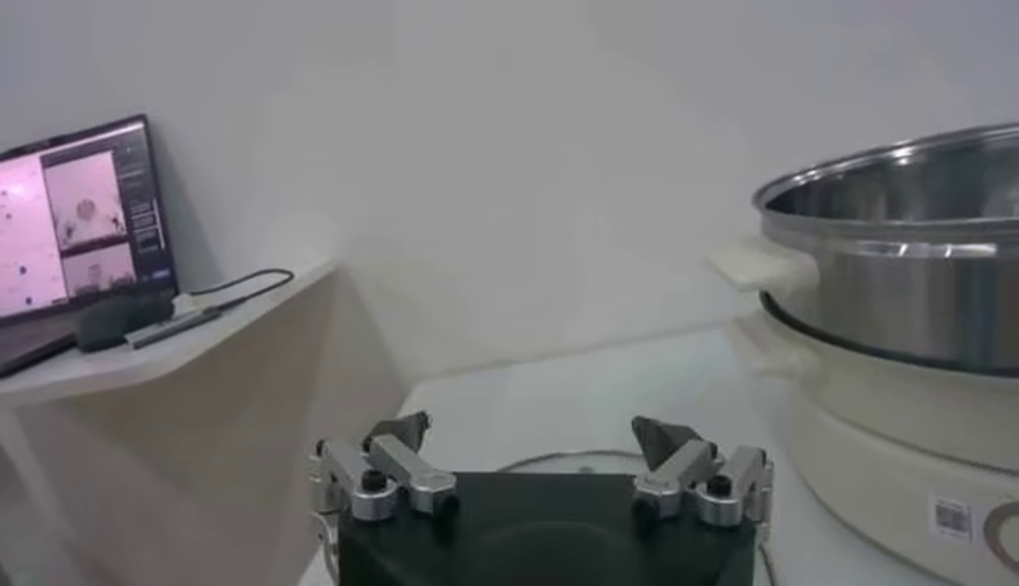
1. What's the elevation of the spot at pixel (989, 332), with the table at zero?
16.4 cm
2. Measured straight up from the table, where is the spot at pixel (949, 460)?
8.4 cm
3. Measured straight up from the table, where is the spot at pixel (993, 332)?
16.4 cm
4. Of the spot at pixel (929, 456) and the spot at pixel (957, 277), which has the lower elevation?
the spot at pixel (929, 456)
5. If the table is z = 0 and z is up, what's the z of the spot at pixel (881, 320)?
16.4 cm
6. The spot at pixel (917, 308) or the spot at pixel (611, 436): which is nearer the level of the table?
the spot at pixel (611, 436)
